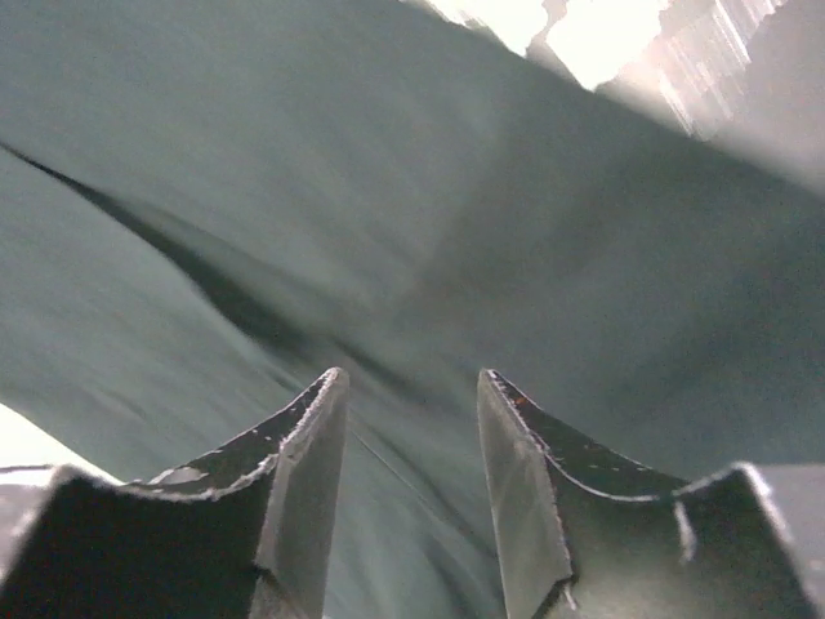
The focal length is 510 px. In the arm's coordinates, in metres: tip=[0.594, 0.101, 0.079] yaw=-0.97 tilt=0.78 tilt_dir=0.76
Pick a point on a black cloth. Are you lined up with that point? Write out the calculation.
Black cloth: at (259, 194)
Spot straight below the gripper: (436, 345)
Error right in the picture ≈ -0.076 m
Error up in the picture ≈ 0.064 m
Picture right, in the arm's axes = (cos(yaw), sin(yaw)) = (cos(-0.97), sin(-0.97)) = (0.565, -0.825)
Picture up, in the arm's axes = (-sin(yaw), cos(yaw)) = (0.825, 0.565)
Move = error right × picture right + error up × picture up = -0.076 × (0.565, -0.825) + 0.064 × (0.825, 0.565) = (0.010, 0.099) m
Target = tip + move = (0.594, 0.101) + (0.010, 0.099) = (0.604, 0.200) m
Distance to move = √(0.010² + 0.099²) = 0.100 m
Lined up (within 0.02 m)? 0.100 ≥ 0.02, so no
